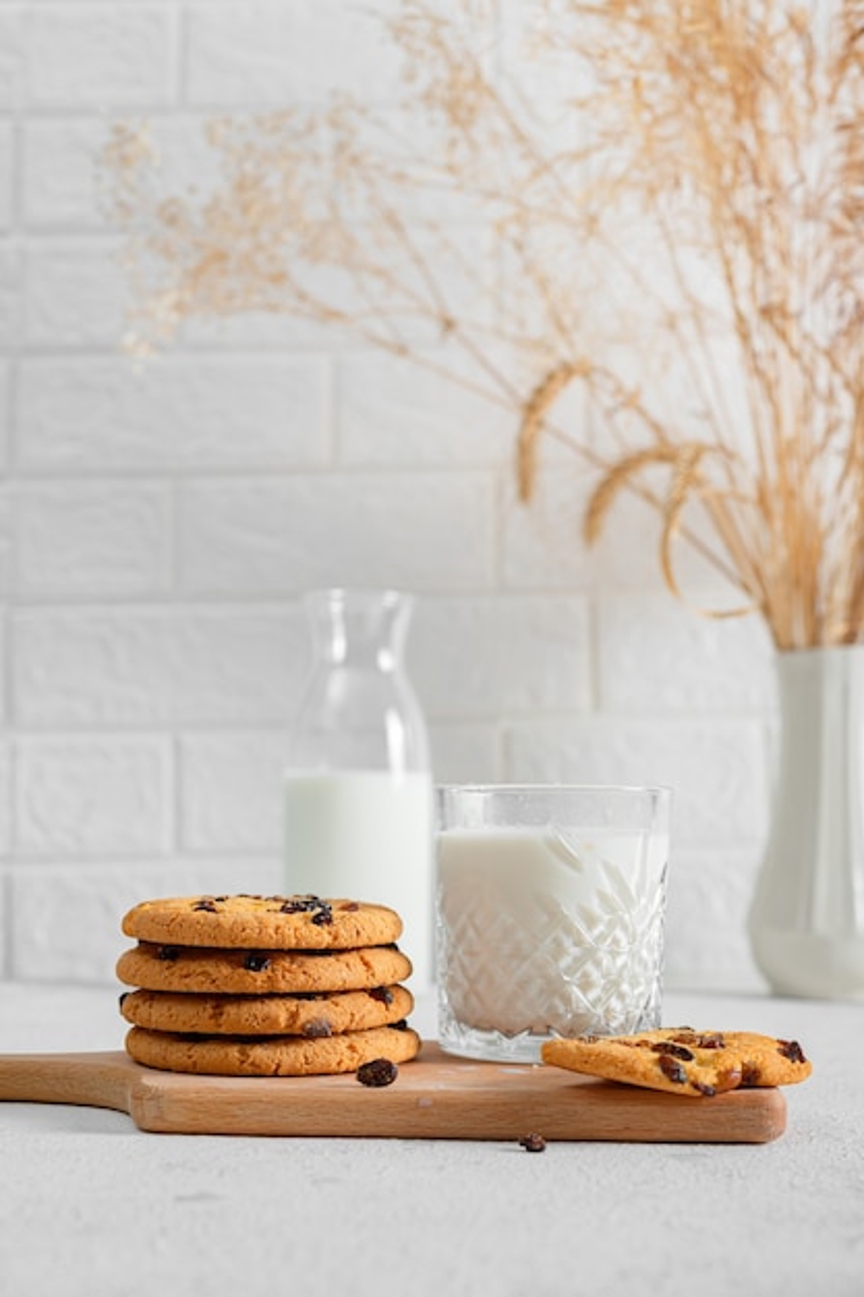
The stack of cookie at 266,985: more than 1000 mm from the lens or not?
no
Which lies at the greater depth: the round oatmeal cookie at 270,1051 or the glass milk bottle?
the glass milk bottle
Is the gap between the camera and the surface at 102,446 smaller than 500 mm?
no
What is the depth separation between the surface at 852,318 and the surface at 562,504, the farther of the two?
around 173 mm
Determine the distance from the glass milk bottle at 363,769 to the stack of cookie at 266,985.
around 379 mm
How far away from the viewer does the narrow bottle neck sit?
around 1108 mm
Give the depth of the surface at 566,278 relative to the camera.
around 1216 mm
